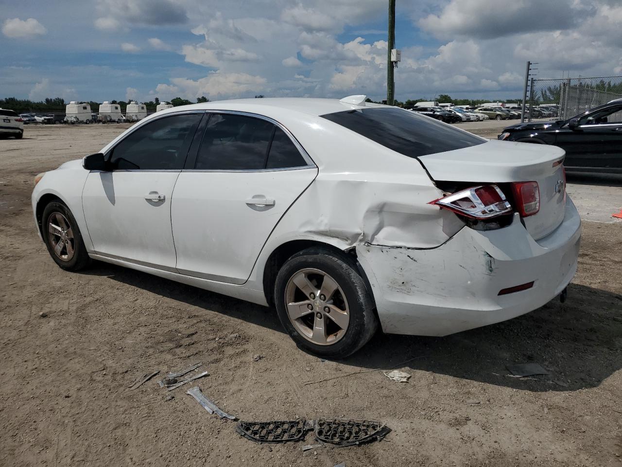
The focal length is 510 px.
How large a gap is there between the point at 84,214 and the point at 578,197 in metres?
7.73

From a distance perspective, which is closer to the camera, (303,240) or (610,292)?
(303,240)

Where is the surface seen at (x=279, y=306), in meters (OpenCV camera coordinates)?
(-0.21, 0.49, 3.44)

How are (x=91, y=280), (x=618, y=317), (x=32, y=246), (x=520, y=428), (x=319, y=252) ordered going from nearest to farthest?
(x=520, y=428)
(x=319, y=252)
(x=618, y=317)
(x=91, y=280)
(x=32, y=246)

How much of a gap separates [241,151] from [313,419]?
1.90 m

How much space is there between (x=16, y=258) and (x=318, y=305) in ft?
13.6

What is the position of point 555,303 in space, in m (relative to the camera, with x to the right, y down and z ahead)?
(1.96, 0.56, 4.09)

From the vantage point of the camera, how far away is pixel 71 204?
15.7 feet

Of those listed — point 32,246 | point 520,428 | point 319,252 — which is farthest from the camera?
point 32,246

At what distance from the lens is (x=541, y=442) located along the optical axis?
2.49 meters

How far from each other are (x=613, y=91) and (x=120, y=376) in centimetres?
2204

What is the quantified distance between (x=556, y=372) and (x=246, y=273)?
209 cm

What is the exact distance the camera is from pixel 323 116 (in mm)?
3422

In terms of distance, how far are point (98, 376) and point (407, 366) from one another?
6.44ft

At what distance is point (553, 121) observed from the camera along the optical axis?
10898mm

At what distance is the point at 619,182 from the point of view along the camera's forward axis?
406 inches

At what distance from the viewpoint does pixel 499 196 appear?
9.00ft

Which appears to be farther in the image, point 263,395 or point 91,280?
point 91,280

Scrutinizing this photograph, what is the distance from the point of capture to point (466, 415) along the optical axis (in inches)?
108

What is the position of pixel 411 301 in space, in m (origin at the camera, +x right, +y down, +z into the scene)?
(0.57, 0.39, 2.90)

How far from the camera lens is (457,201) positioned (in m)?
2.71

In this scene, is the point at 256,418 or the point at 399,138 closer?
the point at 256,418

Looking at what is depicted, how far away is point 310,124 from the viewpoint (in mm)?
3367
